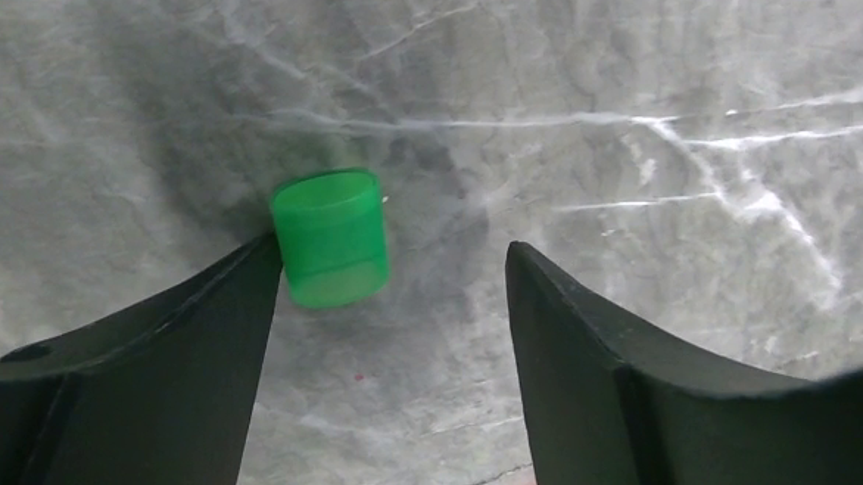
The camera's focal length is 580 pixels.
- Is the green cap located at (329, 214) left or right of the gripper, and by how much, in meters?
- left: 0.014 meters
